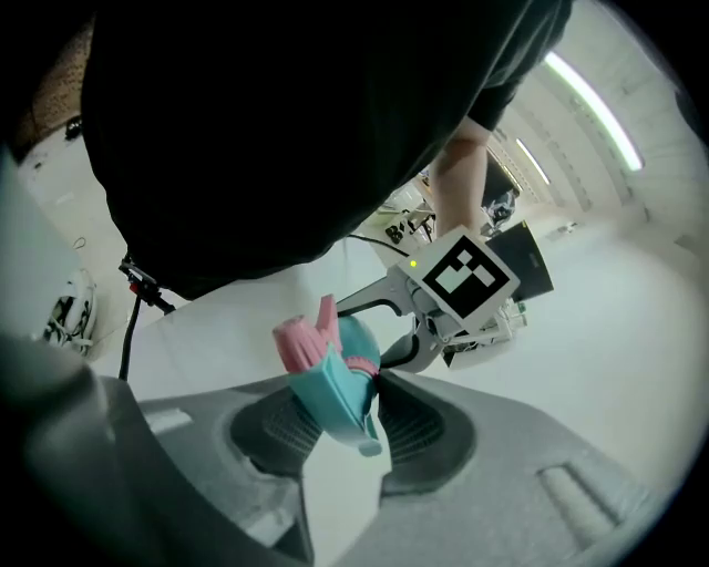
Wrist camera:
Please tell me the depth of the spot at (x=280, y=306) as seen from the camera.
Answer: That's 29.0 cm.
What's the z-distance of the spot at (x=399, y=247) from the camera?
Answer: Close to 200.2 cm.
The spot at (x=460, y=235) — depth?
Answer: The depth is 13.3 cm.
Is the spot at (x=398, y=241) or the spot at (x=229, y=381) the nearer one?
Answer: The spot at (x=229, y=381) is in front.
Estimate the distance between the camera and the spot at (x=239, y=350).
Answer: It's about 22.6 cm away.
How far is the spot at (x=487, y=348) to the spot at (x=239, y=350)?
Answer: Around 188.4 cm.
